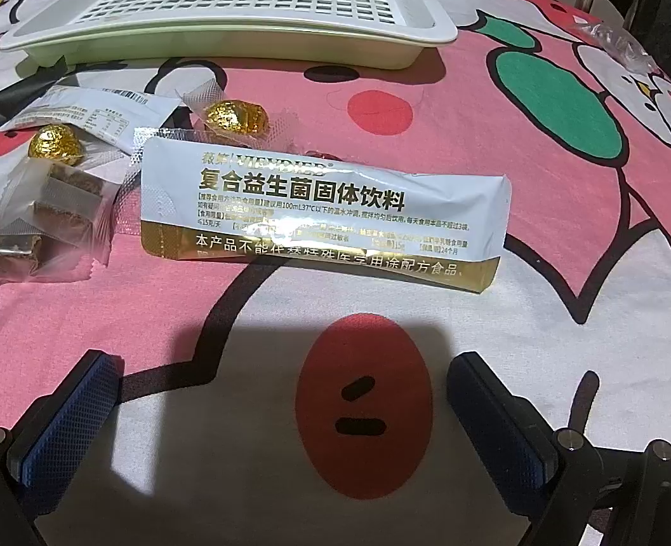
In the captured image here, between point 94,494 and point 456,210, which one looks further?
point 456,210

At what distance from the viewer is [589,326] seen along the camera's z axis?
0.443 feet

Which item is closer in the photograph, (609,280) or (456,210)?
(456,210)

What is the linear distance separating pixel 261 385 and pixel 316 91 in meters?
0.15

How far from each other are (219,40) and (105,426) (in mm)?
202

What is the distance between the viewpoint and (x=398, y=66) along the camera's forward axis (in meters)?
0.21

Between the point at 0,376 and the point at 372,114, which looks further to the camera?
the point at 372,114

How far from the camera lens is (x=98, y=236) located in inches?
4.90

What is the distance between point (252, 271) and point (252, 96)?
0.11m

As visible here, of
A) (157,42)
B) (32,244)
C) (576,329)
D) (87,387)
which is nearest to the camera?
(87,387)

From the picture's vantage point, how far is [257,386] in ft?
0.36

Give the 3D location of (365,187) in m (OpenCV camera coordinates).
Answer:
(0.010, -0.026, 0.119)

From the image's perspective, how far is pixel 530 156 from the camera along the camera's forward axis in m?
0.19

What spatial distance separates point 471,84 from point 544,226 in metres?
0.12

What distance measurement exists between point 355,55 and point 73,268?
185 mm

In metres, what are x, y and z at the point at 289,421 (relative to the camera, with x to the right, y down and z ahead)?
(-0.012, 0.043, 0.106)

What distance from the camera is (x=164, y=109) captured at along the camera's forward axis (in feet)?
0.51

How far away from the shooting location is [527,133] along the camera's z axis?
0.20 metres

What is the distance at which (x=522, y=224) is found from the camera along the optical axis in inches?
6.26

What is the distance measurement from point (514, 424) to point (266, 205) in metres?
0.09

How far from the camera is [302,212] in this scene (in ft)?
0.40

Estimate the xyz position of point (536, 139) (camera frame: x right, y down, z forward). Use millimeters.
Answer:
(120, -74, 197)

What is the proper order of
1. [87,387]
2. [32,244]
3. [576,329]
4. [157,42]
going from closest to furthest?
[87,387] → [32,244] → [576,329] → [157,42]
